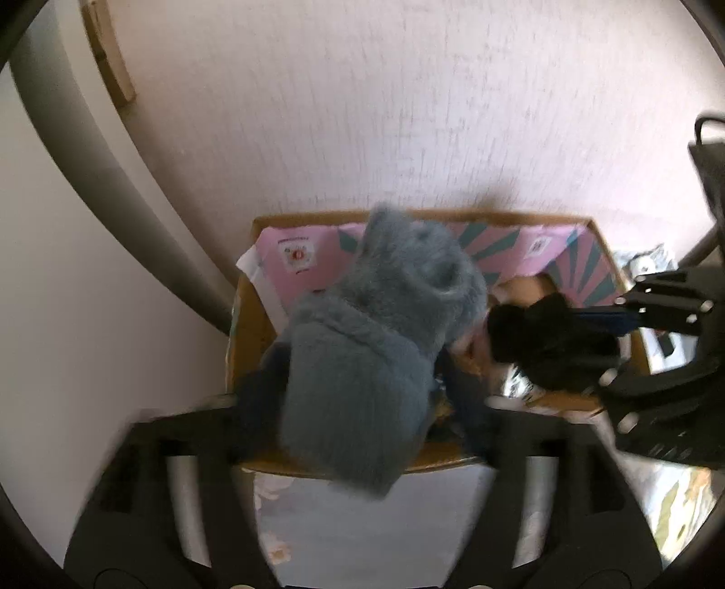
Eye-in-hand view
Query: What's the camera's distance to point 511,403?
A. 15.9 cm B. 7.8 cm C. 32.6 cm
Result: B
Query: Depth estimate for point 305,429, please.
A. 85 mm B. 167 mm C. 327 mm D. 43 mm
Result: A
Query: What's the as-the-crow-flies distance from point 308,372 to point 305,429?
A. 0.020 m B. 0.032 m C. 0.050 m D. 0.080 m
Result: A
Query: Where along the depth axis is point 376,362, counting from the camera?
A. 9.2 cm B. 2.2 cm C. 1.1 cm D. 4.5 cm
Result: A
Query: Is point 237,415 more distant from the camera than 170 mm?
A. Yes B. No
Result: B
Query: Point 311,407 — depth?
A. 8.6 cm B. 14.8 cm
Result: A
